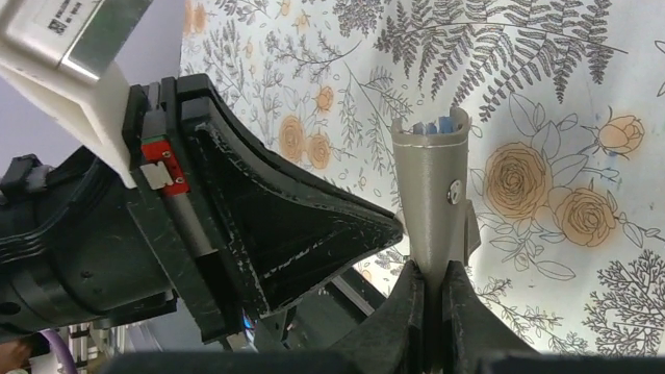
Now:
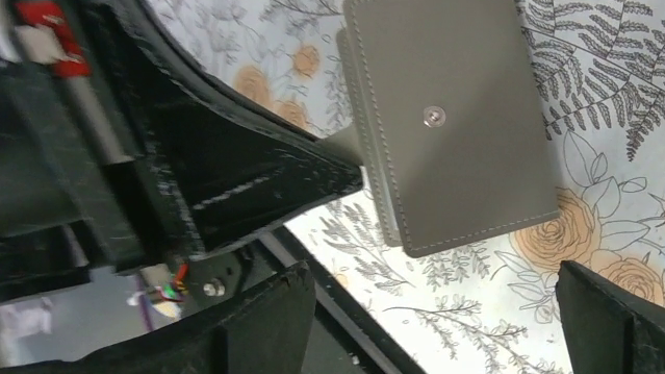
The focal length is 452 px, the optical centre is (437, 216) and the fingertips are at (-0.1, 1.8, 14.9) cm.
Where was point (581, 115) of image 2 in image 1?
[517, 77]
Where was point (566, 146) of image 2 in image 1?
[511, 106]
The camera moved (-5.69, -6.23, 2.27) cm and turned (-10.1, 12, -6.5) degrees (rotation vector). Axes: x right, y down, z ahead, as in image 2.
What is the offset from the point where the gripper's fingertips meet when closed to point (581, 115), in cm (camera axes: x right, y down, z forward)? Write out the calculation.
In image 1: (517, 77)
Lens distortion: small
Corrected for the turn = (517, 77) rotated by (10.1, -12, 6.5) degrees = (444, -7)
Parallax in x = 444 − 581 = -137 px
Pixels from centre = 444 − 437 = 7 px
Depth = (focal length × move right − pixels from centre × move ahead) ÷ parallax = (452 × (-5.69) − 7 × 2.27) ÷ (-137) = (-2571.88 − 15.89) ÷ (-137) = -2587.77 ÷ (-137) = 18.9 cm
Right of the camera = (x − centre x) × depth ÷ focal length = (581 − 437) × 18.9 ÷ 452 = 6.0 cm
Down from the camera = (y − centre y) × depth ÷ focal length = (115 − 216) × 18.9 ÷ 452 = -4.2 cm
From the fingertips = (right, down, depth) − fingertips = (6.0, -4.2, 18.9) − (-0.1, 1.8, 14.9) = (6.1, -6.0, 4.0) cm
Between the fingers? no
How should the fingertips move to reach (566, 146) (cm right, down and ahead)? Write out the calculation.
In image 1: (511, 106)
Lens distortion: small
Corrected for the turn = (511, 106) rotated by (10.1, -12, 6.5) degrees = (434, 24)
Parallax in x = 434 − 566 = -132 px
Pixels from centre = 434 − 437 = -3 px
Depth = (focal length × move right − pixels from centre × move ahead) ÷ parallax = (452 × (-5.69) − (-3) × 2.27) ÷ (-132) = (-2571.88 − (-6.81)) ÷ (-132) = -2565.07 ÷ (-132) = 19.4 cm
Right of the camera = (x − centre x) × depth ÷ focal length = (566 − 437) × 19.4 ÷ 452 = 5.5 cm
Down from the camera = (y − centre y) × depth ÷ focal length = (146 − 216) × 19.4 ÷ 452 = -3.0 cm
From the fingertips = (right, down, depth) − fingertips = (5.5, -3.0, 19.4) − (-0.1, 1.8, 14.9) = (5.6, -4.8, 4.5) cm
Between the fingers? no
